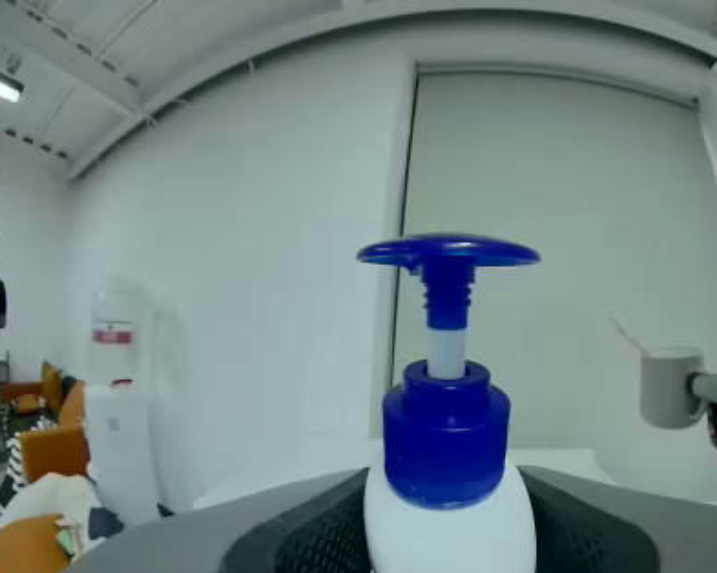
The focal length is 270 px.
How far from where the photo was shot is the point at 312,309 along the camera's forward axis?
104.6cm

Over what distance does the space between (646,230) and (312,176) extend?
4.610 ft

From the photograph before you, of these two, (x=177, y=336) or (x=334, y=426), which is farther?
(x=177, y=336)

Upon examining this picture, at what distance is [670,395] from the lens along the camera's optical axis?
0.160 meters

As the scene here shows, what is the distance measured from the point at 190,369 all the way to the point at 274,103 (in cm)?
139.0

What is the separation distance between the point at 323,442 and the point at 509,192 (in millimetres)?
1206

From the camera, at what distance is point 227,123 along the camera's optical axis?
153.6 cm

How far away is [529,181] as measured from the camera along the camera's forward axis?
0.975 m

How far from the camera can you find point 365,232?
1018mm

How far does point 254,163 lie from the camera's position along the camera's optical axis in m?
1.349

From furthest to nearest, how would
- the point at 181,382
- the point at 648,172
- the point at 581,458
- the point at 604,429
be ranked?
the point at 181,382
the point at 648,172
the point at 604,429
the point at 581,458

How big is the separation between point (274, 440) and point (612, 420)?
1.320 meters

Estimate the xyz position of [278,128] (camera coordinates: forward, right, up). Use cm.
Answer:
(134.2, -41.7, 77.7)

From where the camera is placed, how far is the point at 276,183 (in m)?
1.254

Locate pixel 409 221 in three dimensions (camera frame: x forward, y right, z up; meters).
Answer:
(1.139, 0.204, 0.273)

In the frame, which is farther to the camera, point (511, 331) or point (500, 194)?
point (500, 194)

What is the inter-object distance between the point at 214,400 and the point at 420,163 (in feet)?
4.568

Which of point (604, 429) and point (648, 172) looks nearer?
point (604, 429)

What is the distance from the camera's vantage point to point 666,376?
17.2 centimetres

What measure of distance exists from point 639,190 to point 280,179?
1.560m

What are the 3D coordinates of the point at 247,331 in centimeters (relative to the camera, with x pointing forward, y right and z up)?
(115.6, -46.9, -17.5)

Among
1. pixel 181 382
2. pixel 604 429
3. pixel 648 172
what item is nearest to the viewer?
pixel 604 429

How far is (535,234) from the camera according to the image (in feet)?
3.023
